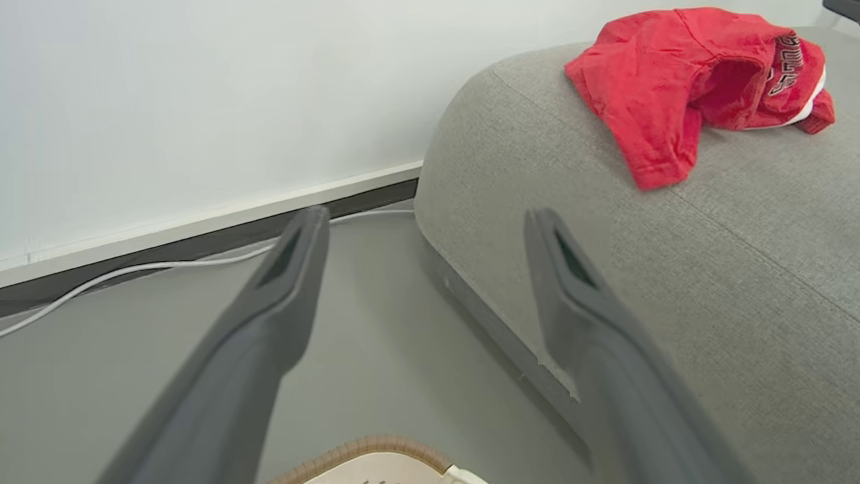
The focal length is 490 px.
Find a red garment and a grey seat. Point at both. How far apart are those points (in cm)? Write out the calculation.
Red garment: at (683, 69), depth ≈ 34.8 cm
Grey seat: at (831, 273), depth ≈ 29.4 cm
Difference in the image plane ≈ 15.4 cm
Depth difference = 34.8 - 29.4 = 5.4 cm
Distance = √(difference in the image plane² + depth difference²) = √(15.4² + 5.4²) = 16.3 cm
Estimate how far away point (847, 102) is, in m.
0.456
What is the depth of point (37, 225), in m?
0.451
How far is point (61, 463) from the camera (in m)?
0.379
